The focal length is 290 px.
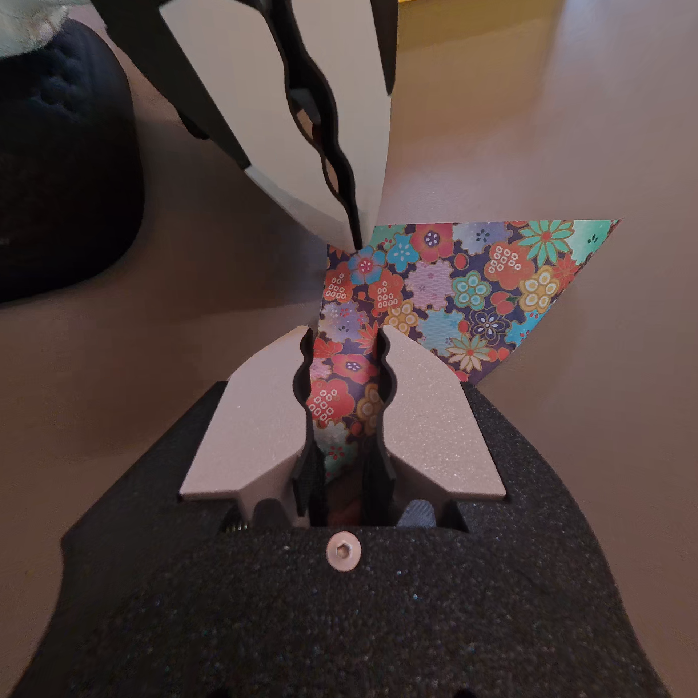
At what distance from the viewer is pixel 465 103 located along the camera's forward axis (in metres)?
0.19

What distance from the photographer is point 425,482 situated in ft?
0.21

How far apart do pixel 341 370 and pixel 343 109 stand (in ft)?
0.32

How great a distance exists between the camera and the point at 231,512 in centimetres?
6.0

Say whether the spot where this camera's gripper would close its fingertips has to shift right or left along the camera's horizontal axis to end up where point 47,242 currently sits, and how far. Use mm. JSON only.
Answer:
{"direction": "left", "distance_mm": 145}

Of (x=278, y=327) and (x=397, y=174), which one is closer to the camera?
(x=278, y=327)

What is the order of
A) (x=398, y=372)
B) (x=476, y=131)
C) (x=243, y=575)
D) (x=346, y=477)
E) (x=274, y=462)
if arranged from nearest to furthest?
(x=243, y=575), (x=274, y=462), (x=398, y=372), (x=346, y=477), (x=476, y=131)

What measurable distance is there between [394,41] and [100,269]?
0.554ft

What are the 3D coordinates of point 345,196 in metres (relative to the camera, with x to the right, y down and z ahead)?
(-0.002, -0.066, 0.126)

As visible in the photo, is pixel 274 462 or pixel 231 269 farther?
pixel 231 269

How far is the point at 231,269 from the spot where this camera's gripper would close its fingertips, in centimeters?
7.2

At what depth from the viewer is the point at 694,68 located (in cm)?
19.6

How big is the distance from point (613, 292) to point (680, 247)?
0.165 ft

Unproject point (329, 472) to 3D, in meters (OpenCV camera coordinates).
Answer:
(-0.008, 0.051, 0.121)

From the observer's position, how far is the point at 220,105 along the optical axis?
93mm

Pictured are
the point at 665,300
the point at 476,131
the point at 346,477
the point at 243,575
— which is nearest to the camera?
the point at 243,575

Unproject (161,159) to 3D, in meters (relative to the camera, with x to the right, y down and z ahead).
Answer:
(-0.113, -0.115, 0.177)

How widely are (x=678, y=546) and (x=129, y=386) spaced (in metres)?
0.25

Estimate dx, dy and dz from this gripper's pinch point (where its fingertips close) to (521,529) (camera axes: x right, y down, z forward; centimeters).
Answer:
(3.5, 4.4, -8.7)

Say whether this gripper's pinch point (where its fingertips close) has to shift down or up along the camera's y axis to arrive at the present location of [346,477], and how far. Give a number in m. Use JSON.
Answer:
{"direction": "down", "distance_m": 0.065}

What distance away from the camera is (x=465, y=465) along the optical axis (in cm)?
6.9

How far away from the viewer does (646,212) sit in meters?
0.17

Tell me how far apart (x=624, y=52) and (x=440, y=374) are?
0.925 ft

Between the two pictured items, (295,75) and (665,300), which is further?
(665,300)

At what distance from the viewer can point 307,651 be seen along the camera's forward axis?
0.04 m

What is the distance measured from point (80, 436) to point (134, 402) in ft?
0.09

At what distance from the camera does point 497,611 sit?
4.4cm
